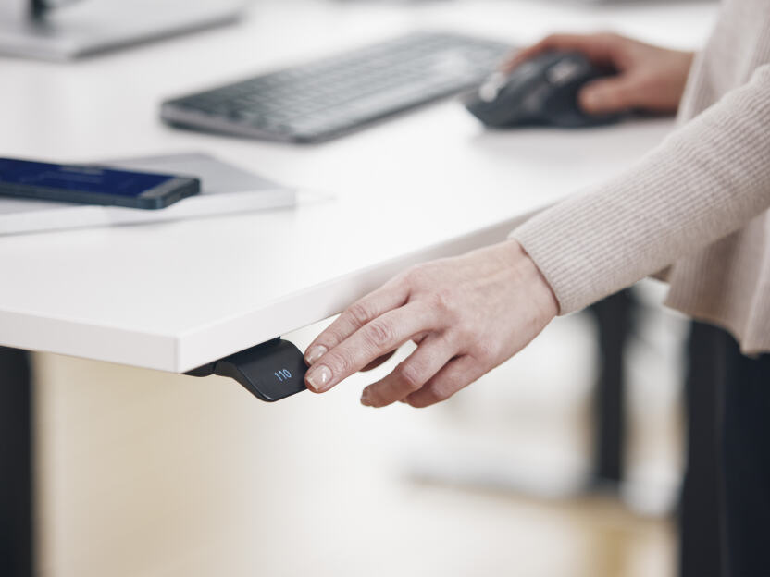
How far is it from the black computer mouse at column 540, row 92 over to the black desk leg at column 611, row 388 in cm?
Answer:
120
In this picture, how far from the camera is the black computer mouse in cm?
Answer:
142
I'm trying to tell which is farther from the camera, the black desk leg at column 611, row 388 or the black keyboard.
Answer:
black desk leg
